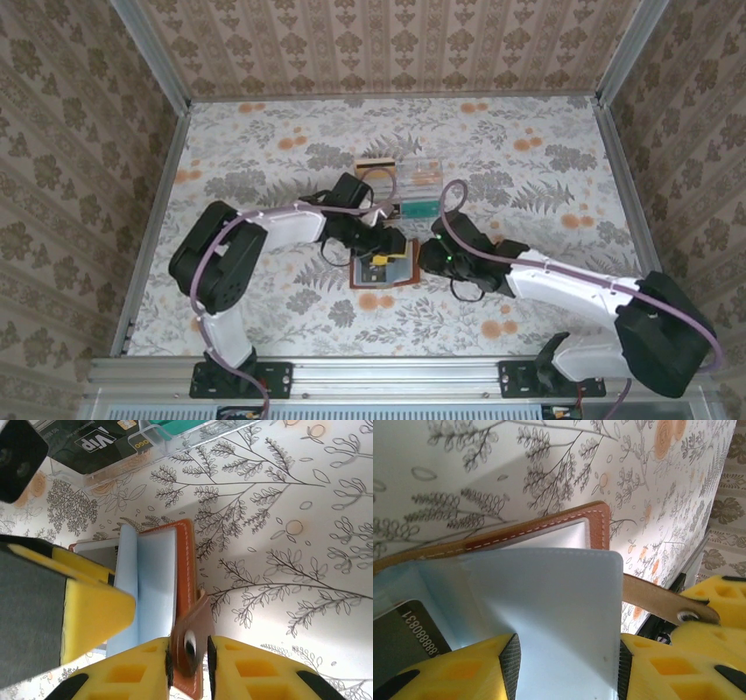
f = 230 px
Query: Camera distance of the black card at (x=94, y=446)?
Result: 0.176 metres
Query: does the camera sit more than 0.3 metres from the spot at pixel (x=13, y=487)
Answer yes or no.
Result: No
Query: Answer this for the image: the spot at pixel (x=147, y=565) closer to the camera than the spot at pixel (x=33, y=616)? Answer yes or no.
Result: No
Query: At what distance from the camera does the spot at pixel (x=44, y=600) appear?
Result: 0.088 metres
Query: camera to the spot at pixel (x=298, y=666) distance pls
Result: 0.065 metres
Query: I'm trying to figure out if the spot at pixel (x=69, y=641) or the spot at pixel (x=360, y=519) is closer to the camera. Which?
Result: The spot at pixel (x=69, y=641)
